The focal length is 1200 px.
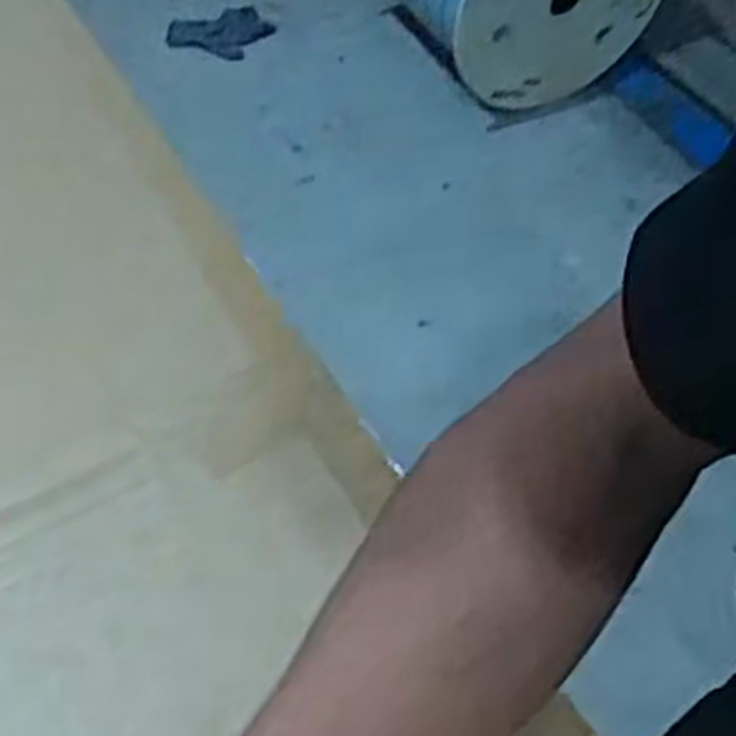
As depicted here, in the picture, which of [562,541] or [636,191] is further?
[636,191]

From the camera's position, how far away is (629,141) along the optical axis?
1638 millimetres

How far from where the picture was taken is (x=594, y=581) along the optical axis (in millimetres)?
422

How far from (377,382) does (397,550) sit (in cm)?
103.6

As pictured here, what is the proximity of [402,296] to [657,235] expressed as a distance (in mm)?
1097

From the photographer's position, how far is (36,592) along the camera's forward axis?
1.541 feet

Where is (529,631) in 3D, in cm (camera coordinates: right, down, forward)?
(5.2, 8.5, 39.9)

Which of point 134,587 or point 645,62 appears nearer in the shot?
point 134,587

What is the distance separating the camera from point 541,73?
1676 mm

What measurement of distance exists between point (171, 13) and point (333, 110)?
31.8 centimetres

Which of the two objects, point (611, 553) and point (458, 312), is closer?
point (611, 553)

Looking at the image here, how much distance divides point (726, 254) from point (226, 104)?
4.608ft

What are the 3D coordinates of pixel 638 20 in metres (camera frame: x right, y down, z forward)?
(0.383, -0.494, 1.704)

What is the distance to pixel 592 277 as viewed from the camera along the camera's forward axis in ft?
4.920

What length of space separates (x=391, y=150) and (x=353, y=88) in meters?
0.158

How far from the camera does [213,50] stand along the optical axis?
180.1cm

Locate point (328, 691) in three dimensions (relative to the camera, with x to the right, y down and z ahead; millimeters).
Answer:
(-13, 101, 380)

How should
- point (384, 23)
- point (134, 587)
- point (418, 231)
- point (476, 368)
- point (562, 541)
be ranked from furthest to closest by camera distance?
point (384, 23) → point (418, 231) → point (476, 368) → point (134, 587) → point (562, 541)

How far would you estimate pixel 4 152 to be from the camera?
0.636m

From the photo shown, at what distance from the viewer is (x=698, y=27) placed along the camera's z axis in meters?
1.746

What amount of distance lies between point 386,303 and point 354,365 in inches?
3.95

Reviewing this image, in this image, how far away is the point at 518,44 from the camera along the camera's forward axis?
1.620m

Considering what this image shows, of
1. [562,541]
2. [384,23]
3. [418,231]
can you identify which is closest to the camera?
[562,541]
